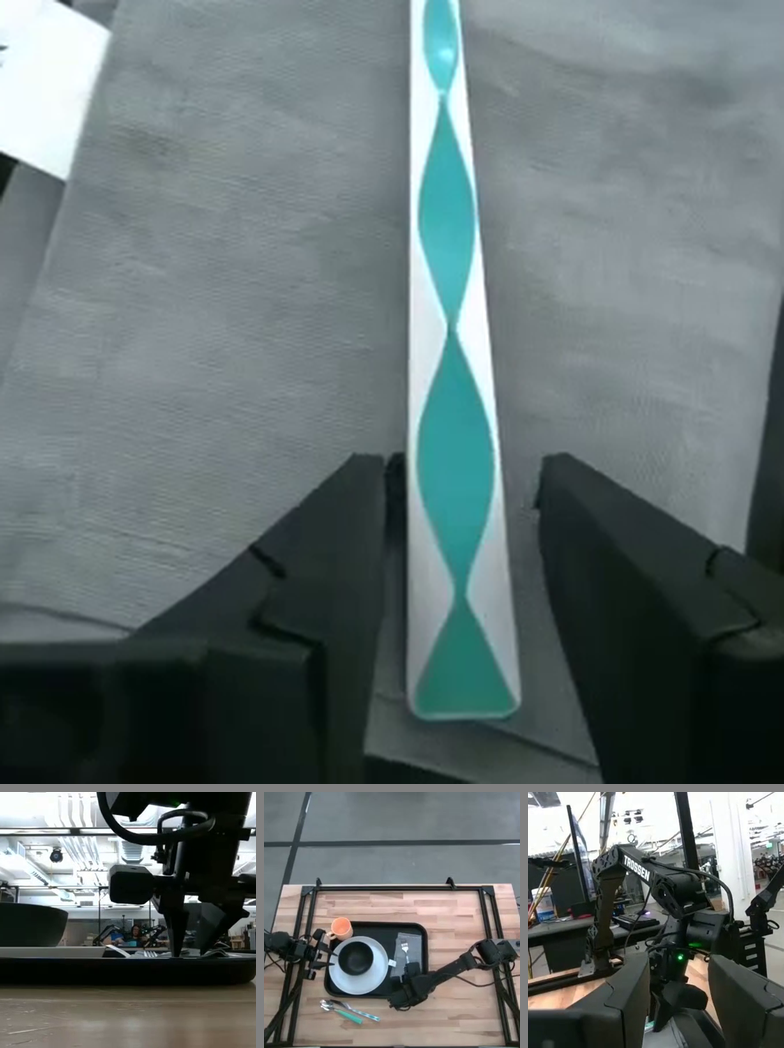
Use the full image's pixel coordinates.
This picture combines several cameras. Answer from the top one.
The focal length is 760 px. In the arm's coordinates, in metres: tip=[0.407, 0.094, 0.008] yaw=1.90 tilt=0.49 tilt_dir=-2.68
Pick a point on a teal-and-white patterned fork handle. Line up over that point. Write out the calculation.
Teal-and-white patterned fork handle: at (453, 393)
Where the gripper would land: (478, 492)
Error right in the picture ≈ -0.003 m
Error up in the picture ≈ 0.015 m
Picture right, in the arm's axes = (cos(yaw), sin(yaw)) = (cos(1.90), sin(1.90)) = (-0.323, 0.946)
Picture up, in the arm's axes = (-sin(yaw), cos(yaw)) = (-0.946, -0.323)
Move = error right × picture right + error up × picture up = -0.003 × (-0.323, 0.946) + 0.015 × (-0.946, -0.323) = (-0.013, -0.008) m
Goal = tip + move = (0.407, 0.094) + (-0.013, -0.008) = (0.394, 0.086) m
Length of the move = √((-0.013)² + (-0.008)²) = 0.015 m
Lined up already (within 0.02 m)? 0.015 < 0.02, so yes
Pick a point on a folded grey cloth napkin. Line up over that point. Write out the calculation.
Folded grey cloth napkin: at (204, 298)
Where the gripper would land: (478, 492)
Error right in the picture ≈ -0.042 m
Error up in the picture ≈ 0.030 m
Picture right, in the arm's axes = (cos(yaw), sin(yaw)) = (cos(1.90), sin(1.90)) = (-0.323, 0.946)
Picture up, in the arm's axes = (-sin(yaw), cos(yaw)) = (-0.946, -0.323)
Move = error right × picture right + error up × picture up = -0.042 × (-0.323, 0.946) + 0.030 × (-0.946, -0.323) = (-0.015, -0.049) m
Goal = tip + move = (0.407, 0.094) + (-0.015, -0.049) = (0.392, 0.045) m
Length of the move = √((-0.015)² + (-0.049)²) = 0.051 m
Lined up already (within 0.02 m)? 0.051 ≥ 0.02, so no
